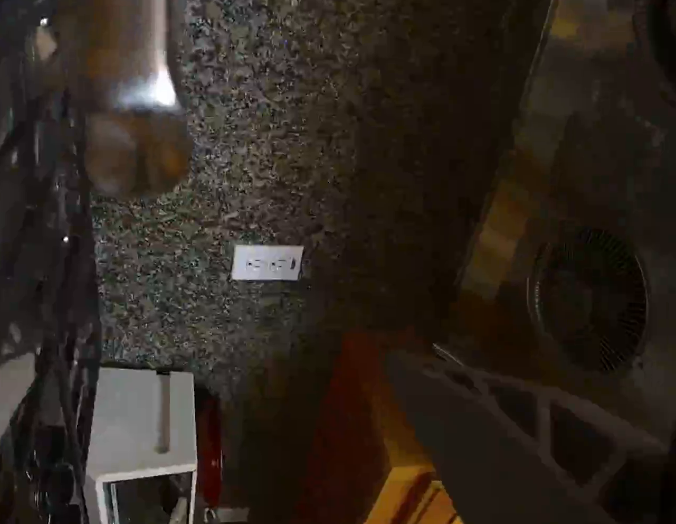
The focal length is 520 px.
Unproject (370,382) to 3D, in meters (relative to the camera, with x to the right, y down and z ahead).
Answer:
(0.058, 0.201, 0.885)

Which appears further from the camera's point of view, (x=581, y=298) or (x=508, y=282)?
(x=508, y=282)

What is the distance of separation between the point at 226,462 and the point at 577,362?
763 mm

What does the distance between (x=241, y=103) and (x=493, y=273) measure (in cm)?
48.0

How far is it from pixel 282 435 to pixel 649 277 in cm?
77.1

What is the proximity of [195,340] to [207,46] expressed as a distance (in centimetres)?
51.5

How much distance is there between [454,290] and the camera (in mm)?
915

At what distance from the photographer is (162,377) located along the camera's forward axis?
893 millimetres

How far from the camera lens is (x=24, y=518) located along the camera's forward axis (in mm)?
370

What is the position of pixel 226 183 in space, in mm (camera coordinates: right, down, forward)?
(-154, -113, 729)

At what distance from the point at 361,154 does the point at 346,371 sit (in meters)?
0.39

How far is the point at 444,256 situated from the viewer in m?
0.92

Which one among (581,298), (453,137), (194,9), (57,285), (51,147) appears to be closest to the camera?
(51,147)

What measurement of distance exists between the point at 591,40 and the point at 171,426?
2.697ft

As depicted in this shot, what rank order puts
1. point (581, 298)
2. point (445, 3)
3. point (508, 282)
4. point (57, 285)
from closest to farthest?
point (57, 285) < point (445, 3) < point (581, 298) < point (508, 282)

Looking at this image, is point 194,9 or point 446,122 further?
point 446,122

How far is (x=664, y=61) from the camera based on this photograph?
0.57 meters

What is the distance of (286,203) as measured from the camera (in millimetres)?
778

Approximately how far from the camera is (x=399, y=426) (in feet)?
2.71

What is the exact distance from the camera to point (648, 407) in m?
0.62

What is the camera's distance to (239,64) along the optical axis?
635 mm

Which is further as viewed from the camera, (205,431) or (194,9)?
(205,431)

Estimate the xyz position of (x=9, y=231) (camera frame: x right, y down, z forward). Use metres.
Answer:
(-0.221, -0.018, 0.312)
